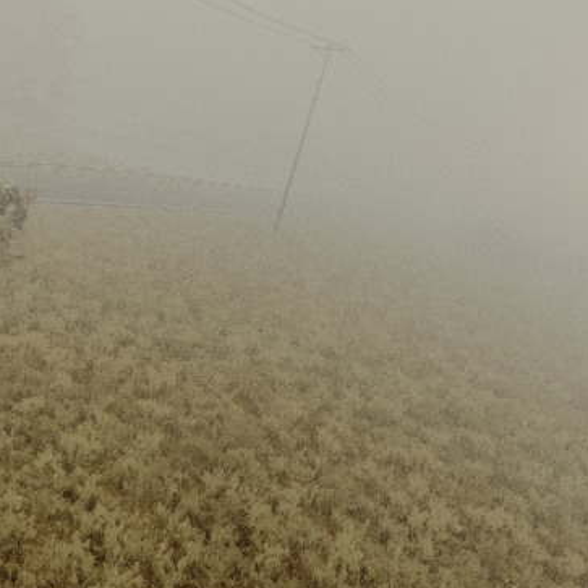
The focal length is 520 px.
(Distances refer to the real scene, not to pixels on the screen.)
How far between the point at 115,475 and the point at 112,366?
300 cm

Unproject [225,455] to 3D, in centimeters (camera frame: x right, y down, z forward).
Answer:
(-126, 277, 950)

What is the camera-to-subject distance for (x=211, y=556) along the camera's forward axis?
24.8ft

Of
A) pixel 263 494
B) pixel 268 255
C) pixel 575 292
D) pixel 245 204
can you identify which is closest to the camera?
pixel 263 494

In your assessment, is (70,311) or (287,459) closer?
(287,459)

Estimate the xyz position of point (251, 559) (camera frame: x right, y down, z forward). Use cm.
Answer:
(-68, 369, 798)

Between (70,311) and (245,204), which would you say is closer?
(70,311)

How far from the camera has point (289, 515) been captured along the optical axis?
28.8 ft

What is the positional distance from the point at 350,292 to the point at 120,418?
14.7 metres

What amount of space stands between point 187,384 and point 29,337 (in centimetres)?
350

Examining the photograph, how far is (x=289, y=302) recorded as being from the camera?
19.8 metres

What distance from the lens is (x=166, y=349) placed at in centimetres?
1294

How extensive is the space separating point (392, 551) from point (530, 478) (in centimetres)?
503

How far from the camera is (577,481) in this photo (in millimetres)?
13499

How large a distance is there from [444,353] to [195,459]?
40.2ft

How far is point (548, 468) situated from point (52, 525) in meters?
11.0

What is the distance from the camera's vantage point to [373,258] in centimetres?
3380

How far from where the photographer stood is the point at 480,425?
14232 mm

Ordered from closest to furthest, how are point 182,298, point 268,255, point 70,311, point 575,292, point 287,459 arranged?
point 287,459, point 70,311, point 182,298, point 268,255, point 575,292

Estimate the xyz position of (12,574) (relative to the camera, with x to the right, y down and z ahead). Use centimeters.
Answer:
(-345, 337, 637)

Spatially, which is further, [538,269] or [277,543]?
[538,269]
